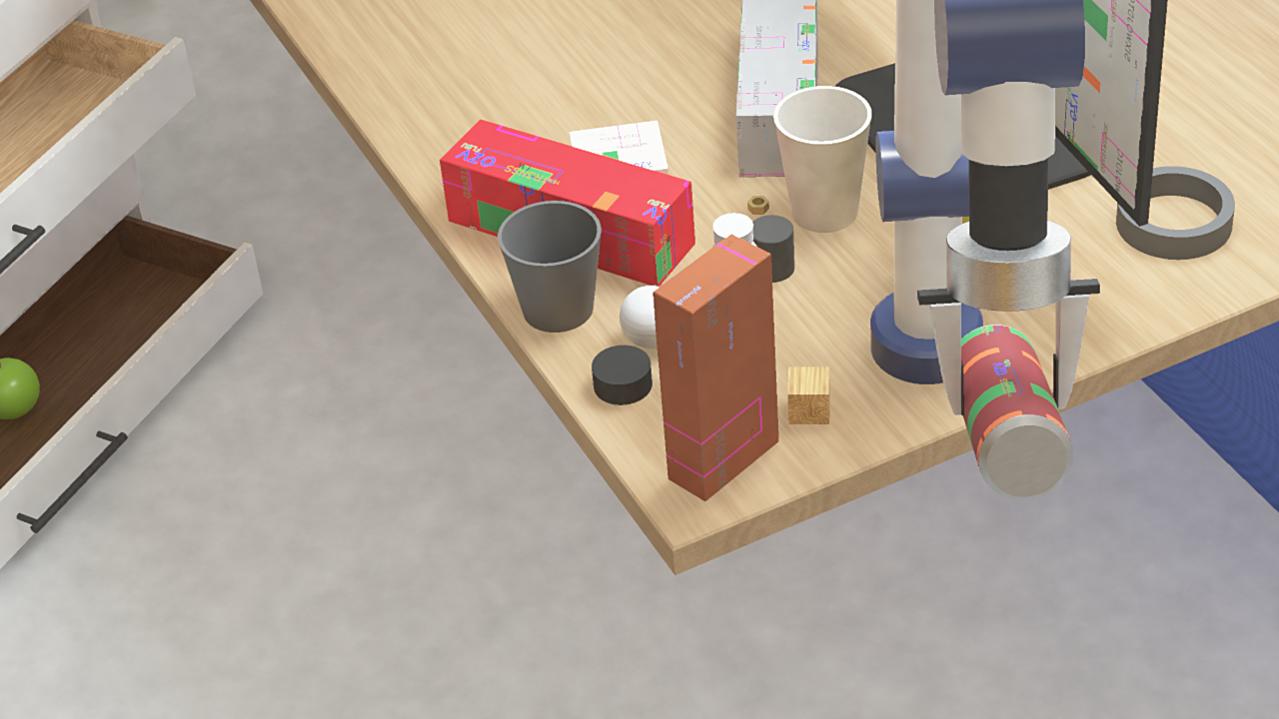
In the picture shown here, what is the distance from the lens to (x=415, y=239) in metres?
3.223

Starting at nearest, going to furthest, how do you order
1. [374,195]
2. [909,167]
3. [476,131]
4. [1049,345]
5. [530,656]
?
1. [909,167]
2. [1049,345]
3. [476,131]
4. [530,656]
5. [374,195]

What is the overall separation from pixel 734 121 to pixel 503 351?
0.877 m

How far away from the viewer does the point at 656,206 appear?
203.7cm

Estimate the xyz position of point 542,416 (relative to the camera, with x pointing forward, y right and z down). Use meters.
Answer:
(2.953, -0.116, 0.068)

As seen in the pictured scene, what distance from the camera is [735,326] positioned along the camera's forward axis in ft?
5.900

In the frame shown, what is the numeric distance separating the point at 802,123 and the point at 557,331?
0.280 metres

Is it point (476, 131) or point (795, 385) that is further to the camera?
point (476, 131)

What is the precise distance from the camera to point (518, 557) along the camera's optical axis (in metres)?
2.782

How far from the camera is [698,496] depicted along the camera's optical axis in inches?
73.83

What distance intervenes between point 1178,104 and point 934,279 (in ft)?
1.406

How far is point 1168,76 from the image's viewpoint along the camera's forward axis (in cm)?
223.8

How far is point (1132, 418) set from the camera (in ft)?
9.456

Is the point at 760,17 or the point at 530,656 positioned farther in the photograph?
the point at 530,656

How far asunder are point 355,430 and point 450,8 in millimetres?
717

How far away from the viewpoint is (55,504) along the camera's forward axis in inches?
110.52

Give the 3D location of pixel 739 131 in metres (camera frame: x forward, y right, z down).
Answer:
(2.136, 0.086, -0.196)

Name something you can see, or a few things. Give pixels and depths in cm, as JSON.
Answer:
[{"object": "box", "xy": [771, 75], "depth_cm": 216.5}]
